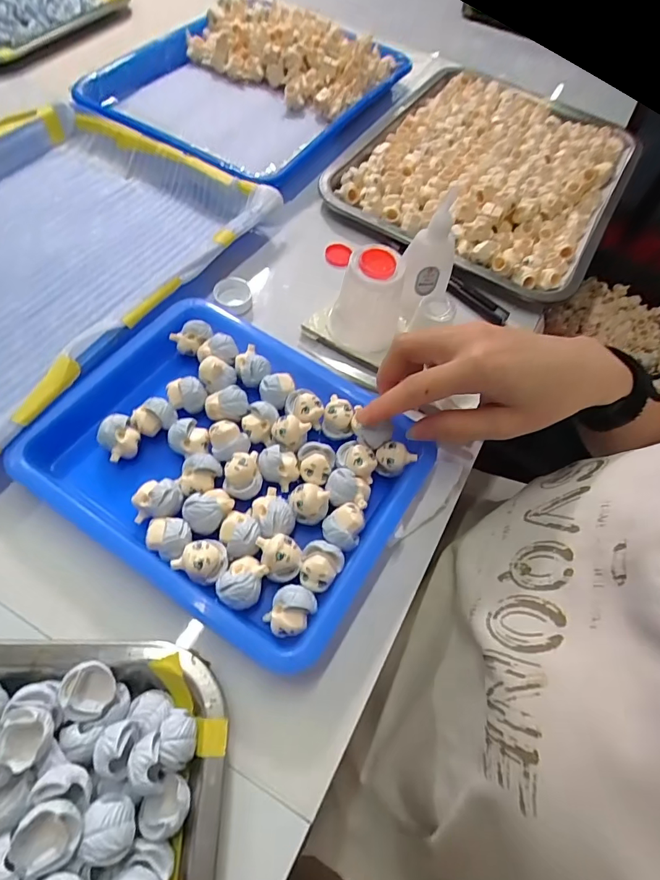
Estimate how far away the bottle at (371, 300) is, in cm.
34.1
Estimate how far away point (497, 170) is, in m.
0.48
